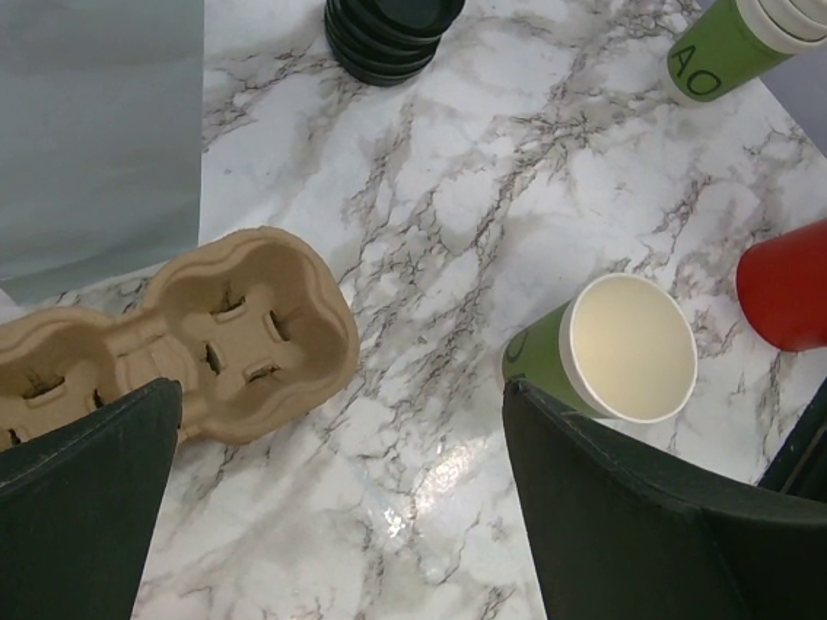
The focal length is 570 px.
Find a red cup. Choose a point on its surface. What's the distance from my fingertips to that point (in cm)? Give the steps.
Where the fingertips would meet: at (339, 391), depth ~ 14.9 cm
Red cup: at (779, 272), depth ~ 47.7 cm
Forward = object depth - fingertip depth = 47.7 - 14.9 = 32.8 cm
Right of the fingertips ~ 35.7 cm
Down from the fingertips ~ -5.9 cm
Total distance = sqrt(forward**2 + right**2 + down**2) = sqrt(32.8**2 + 35.7**2 + (-5.9)**2) = 48.8 cm
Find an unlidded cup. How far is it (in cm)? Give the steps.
Position in the image: (614, 352)
Edges: (545, 315), (695, 382)
Size in pixels = sqrt((695 - 545)**2 + (382 - 315)**2) = 164 px
True size ~ 9.3 cm
Depth = focal length * true size / size in pixels = 570 * 9.3 / 164 = 32.3 cm
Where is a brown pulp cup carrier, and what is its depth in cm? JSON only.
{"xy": [245, 320], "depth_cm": 34.7}
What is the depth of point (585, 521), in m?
0.095
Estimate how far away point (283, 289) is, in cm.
34.1
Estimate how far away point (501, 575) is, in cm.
38.7
